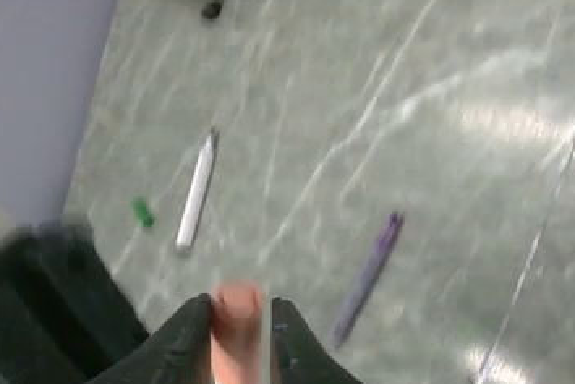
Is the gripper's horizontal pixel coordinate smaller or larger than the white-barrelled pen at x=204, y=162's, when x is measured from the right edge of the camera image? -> Smaller.
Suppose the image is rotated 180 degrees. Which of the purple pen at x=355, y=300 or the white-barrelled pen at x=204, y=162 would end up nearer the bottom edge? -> The white-barrelled pen.
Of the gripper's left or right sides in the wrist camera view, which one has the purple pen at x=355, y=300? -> Right.
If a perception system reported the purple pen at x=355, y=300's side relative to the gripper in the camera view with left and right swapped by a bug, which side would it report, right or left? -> Left.
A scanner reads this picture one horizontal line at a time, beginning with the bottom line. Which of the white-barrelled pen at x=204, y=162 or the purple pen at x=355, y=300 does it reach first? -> The purple pen.
